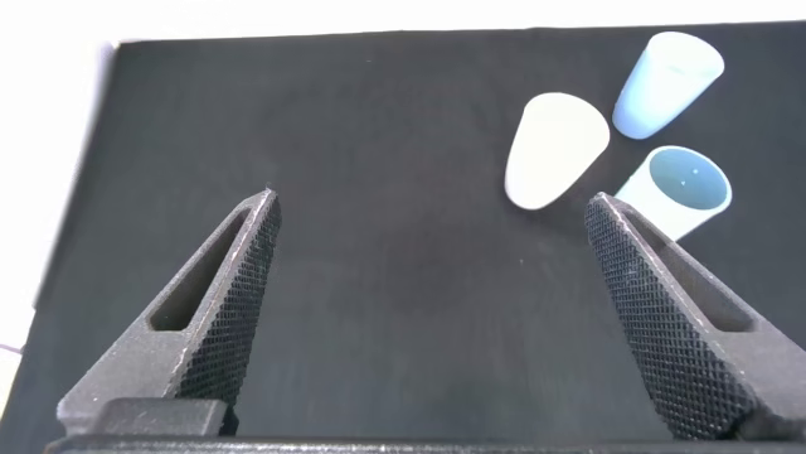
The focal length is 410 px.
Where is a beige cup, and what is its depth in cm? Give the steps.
Pixel: (553, 149)
Edges: (507, 191), (587, 103)
Size in pixels = sqrt((587 - 507)^2 + (191 - 103)^2) = 119 px
Real size: about 11.2 cm
Distance = focal length * real size / size in pixels = 410 * 11.2 / 119 = 38.6 cm
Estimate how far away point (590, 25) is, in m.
0.608
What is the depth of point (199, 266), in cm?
8.9
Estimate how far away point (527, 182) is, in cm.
39.9
